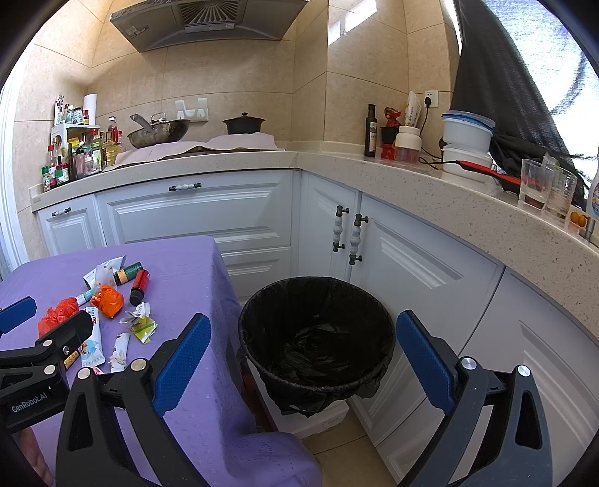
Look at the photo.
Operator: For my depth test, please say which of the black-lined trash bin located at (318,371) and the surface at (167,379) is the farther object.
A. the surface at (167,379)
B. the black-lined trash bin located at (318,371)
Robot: B.
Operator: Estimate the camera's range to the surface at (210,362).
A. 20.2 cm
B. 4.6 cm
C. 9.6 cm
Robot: A.
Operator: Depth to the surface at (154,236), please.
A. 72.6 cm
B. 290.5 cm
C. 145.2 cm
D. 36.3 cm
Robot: A.
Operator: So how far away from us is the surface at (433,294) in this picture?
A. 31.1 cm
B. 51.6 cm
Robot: A.
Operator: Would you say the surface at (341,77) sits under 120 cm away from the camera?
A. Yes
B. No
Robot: A.
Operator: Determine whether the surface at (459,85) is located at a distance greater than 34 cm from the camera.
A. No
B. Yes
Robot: B.
